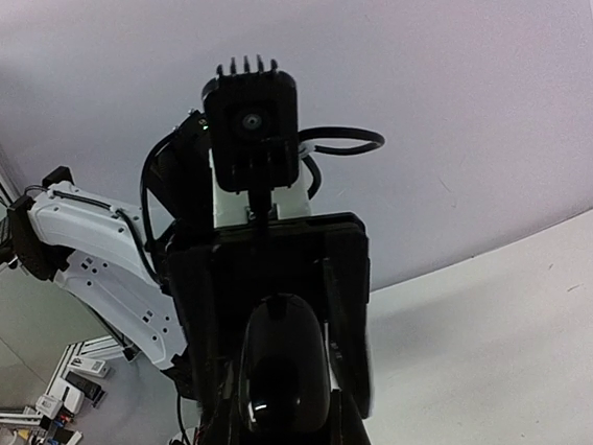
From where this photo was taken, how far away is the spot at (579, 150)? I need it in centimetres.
The depth of the spot at (579, 150) is 52.3 cm.
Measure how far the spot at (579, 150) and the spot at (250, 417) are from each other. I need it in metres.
The distance from the spot at (579, 150) to the spot at (250, 417) is 0.730 m.
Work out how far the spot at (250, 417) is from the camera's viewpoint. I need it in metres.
From the viewpoint of this photo, the spot at (250, 417) is 0.070 m away.
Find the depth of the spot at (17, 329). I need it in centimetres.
The spot at (17, 329) sits 119.0 cm from the camera.
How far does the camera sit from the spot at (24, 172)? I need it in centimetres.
The estimated depth of the spot at (24, 172) from the camera is 51.0 cm.
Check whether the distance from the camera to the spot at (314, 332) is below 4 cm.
No
